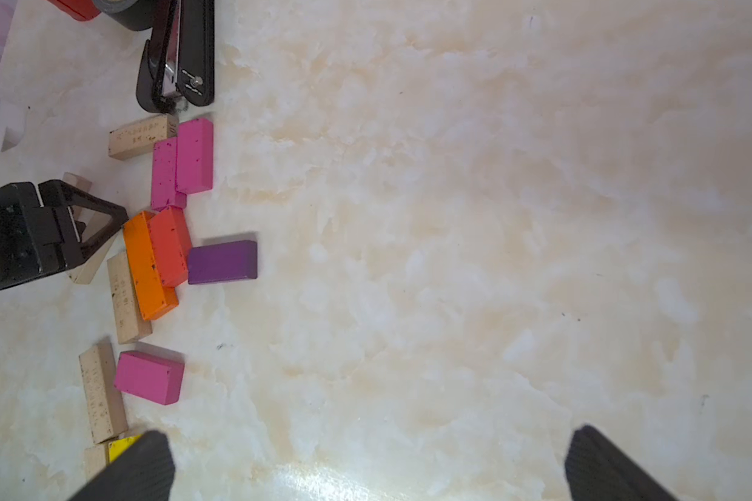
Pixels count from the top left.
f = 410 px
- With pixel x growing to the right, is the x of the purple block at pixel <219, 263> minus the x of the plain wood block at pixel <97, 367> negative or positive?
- positive
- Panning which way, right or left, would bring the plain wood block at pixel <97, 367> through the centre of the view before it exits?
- left
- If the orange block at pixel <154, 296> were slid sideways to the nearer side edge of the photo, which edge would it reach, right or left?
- left
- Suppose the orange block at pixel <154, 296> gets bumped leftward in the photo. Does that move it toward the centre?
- no
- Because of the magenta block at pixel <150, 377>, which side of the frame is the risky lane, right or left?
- left
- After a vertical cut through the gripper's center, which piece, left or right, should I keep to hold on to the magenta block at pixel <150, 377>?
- left
